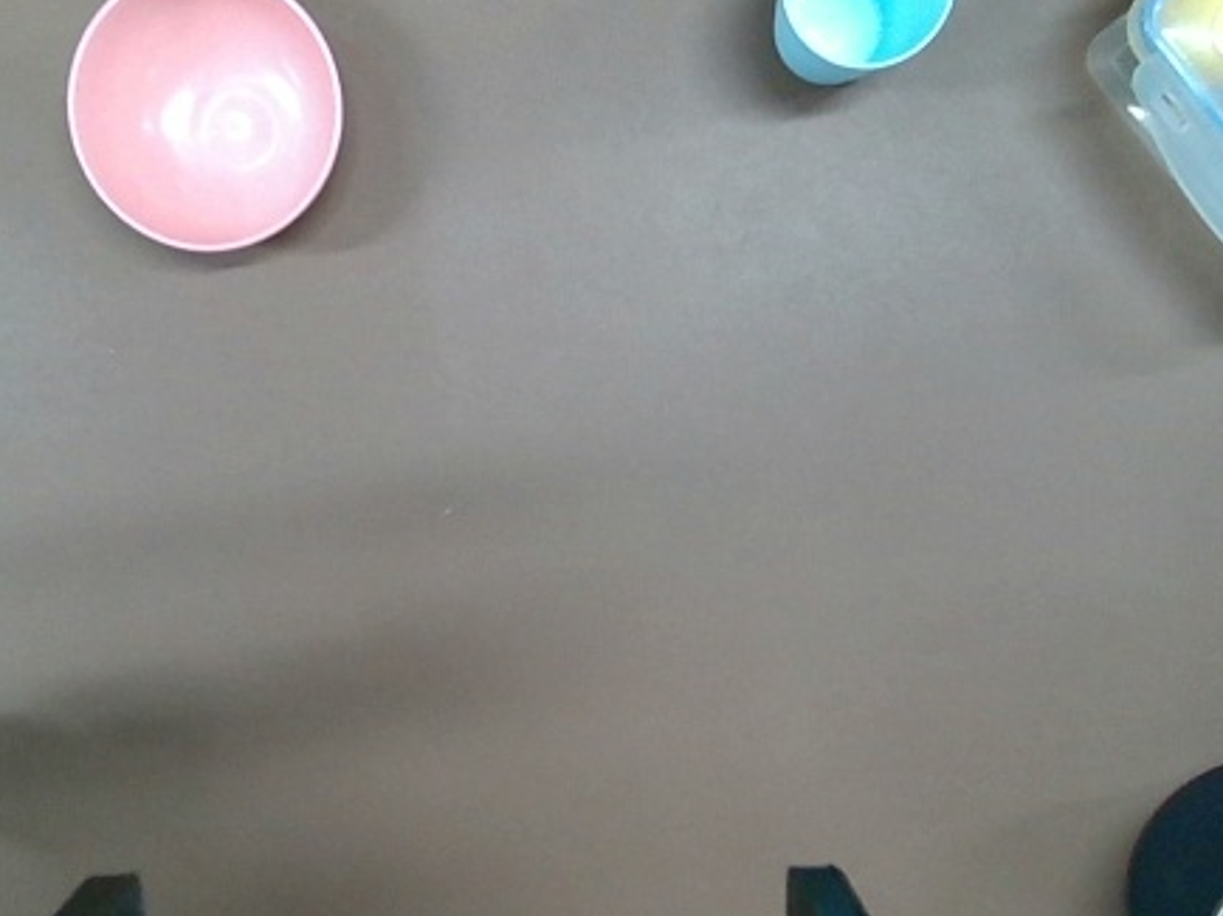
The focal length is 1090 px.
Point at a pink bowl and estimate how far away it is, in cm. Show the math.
Pixel: (207, 85)
Edge pixels: (104, 5), (305, 206)
Size in the image = sqrt((305 - 104)^2 + (206 - 5)^2) = 284 px
Actual size ≈ 13.4 cm
Depth = focal length * actual size / size in the image = 1090 * 13.4 / 284 = 51.4 cm
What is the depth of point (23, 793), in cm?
63.4
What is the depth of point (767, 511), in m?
0.588
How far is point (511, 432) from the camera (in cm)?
58.8
